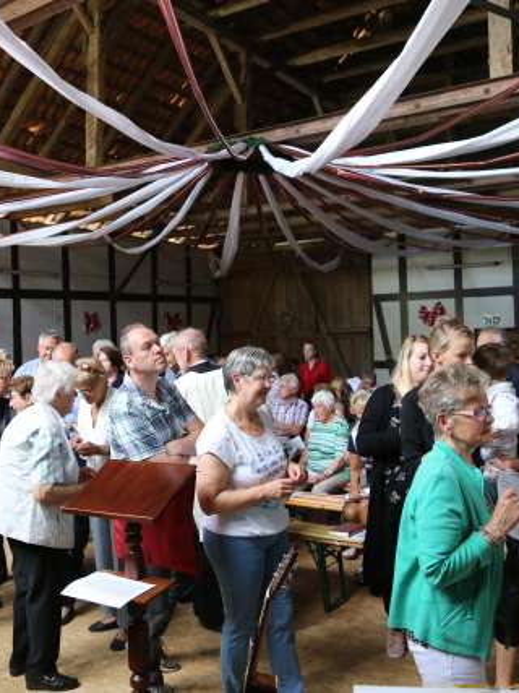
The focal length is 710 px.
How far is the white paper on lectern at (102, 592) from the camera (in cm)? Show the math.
Edges: (60, 594), (154, 585)
Real span ≈ 30.8 cm
Apparent span = √((154 - 60)² + (594 - 585)²) = 94 px
Depth = focal length · real span / apparent span = 710 · 30.8 / 94 = 232.6 cm
